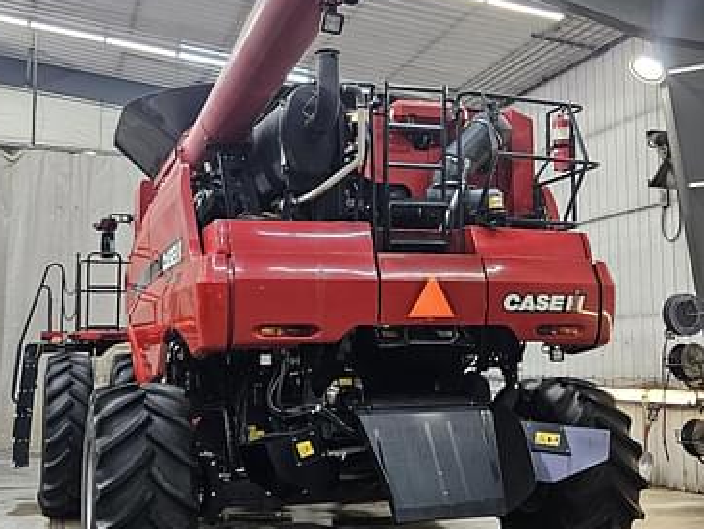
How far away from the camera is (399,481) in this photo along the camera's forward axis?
428cm

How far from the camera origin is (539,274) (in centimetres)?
483

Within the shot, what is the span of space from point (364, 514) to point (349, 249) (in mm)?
3536

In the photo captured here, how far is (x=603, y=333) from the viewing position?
5009 mm

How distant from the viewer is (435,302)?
4577 millimetres

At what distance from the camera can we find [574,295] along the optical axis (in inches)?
193

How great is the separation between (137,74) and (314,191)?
30.9 ft

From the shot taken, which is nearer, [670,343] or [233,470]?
[233,470]

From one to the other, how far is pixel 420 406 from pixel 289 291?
0.94 meters

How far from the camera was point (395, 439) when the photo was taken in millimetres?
4405

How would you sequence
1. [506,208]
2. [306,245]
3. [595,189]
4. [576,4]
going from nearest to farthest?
[306,245] → [506,208] → [576,4] → [595,189]

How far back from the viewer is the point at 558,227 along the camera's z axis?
5357mm

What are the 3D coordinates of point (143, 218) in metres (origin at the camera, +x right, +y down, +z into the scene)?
(-1.70, -0.38, 7.32)

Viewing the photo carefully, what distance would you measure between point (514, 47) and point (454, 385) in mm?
6723

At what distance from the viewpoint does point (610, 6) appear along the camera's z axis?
847 cm

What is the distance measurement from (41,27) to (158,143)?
245 inches

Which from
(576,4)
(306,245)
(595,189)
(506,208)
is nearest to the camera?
(306,245)

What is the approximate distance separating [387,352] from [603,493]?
4.78 ft

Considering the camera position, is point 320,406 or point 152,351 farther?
point 152,351

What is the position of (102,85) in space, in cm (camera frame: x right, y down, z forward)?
(-379, -272, 1366)

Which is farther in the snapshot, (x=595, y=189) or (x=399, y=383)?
(x=595, y=189)

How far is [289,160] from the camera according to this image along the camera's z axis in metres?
4.80

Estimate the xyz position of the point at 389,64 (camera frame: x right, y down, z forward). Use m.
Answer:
(0.48, -2.58, 11.76)
